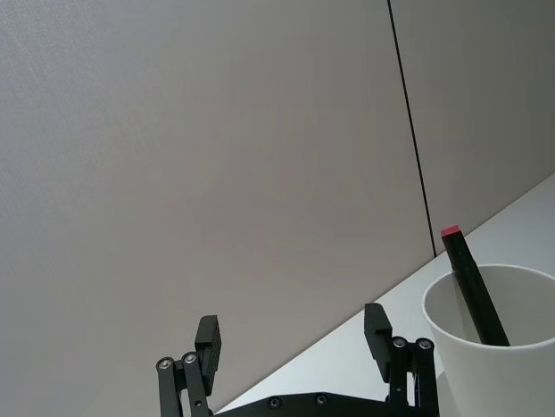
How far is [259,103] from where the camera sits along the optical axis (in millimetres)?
344

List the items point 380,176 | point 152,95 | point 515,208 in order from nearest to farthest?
1. point 152,95
2. point 380,176
3. point 515,208

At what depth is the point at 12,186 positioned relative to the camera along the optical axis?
0.841ft

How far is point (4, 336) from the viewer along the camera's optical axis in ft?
0.87

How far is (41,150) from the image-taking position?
26.2cm

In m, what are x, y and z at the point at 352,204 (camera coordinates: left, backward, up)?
(-0.090, -0.420, 0.005)

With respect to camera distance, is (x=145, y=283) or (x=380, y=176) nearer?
(x=145, y=283)

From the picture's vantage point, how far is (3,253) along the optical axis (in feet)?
0.85

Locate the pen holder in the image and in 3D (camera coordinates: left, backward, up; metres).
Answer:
(504,354), at (-0.128, -0.196, -0.082)

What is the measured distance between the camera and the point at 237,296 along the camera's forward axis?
359 millimetres

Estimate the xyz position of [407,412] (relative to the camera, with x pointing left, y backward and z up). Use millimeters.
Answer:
(-43, -116, -68)

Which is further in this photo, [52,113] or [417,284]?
[417,284]

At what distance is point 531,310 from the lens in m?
0.25

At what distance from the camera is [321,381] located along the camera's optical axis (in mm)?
363

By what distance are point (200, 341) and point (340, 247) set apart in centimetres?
28.5

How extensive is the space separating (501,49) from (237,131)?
45.7cm

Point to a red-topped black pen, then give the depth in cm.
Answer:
(473,285), 25.0 cm

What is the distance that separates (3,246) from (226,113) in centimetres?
20.7
